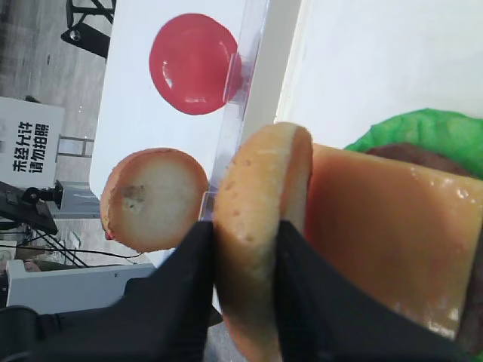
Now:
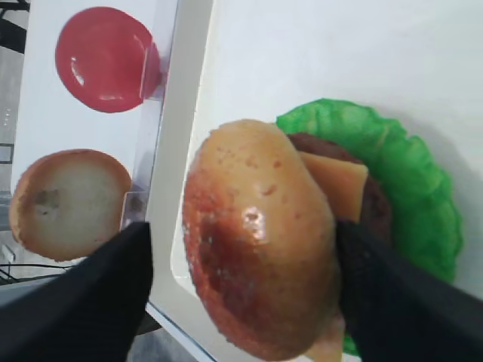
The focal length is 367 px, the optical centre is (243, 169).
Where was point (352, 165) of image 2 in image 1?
[471, 180]
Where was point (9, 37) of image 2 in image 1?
[86, 39]
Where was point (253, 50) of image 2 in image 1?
[343, 55]
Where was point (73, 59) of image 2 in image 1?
[164, 63]
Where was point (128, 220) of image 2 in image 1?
[202, 218]
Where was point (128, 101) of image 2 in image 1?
[210, 104]
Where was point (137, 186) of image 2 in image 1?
[212, 186]
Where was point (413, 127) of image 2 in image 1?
out of view
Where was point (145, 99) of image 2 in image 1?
[227, 103]
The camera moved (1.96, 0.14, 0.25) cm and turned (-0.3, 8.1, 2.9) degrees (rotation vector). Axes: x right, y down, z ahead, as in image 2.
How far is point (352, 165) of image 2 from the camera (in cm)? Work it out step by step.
Match in image 1: (471, 180)
Lens distortion: small
Without the rotation = (471, 180) rotated by (0.3, -8.1, -2.9) degrees = (405, 168)
Shift in x = 405 - 352 = 53 px
Pixels from centre = 405 - 243 = 162 px
Depth = (focal length × move right - pixels from centre × move ahead) / shift = (367 × 1.96 - 162 × 0.25) / 53 = (719.32 - 40.5) / 53 = 678.82 / 53 = 12.8 cm
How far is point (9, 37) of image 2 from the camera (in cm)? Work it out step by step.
Match in image 1: (86, 39)
Lens distortion: small
Without the rotation = (86, 39) rotated by (0.3, -8.1, -2.9) degrees = (13, 37)
Shift in x = 13 - 9 = 4 px, too small to triangulate
Estimated depth ≈ 182.1 cm
